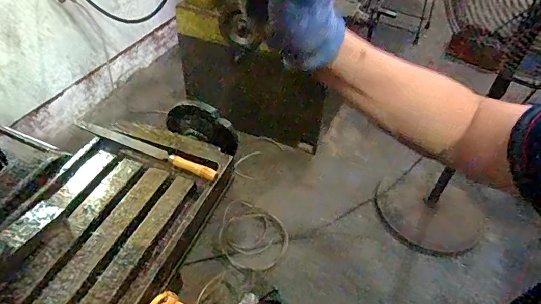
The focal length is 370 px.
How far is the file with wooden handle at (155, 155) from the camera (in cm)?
62.6
